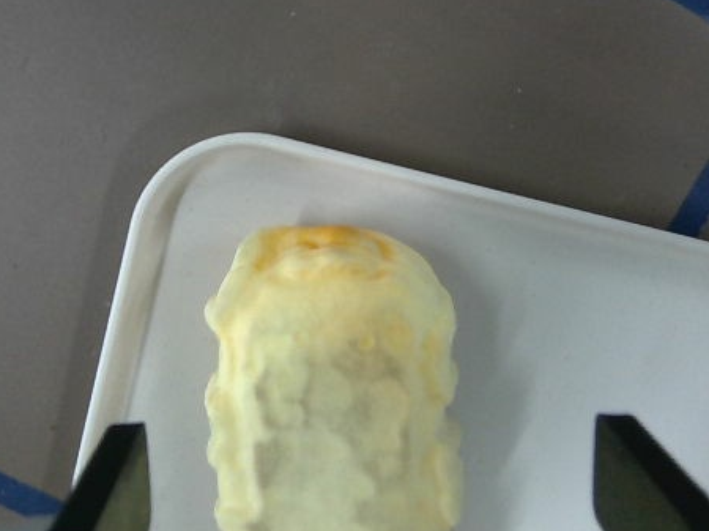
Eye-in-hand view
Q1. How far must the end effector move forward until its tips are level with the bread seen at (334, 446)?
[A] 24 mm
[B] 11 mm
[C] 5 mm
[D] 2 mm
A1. A

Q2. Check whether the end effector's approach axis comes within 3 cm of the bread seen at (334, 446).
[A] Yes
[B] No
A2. A

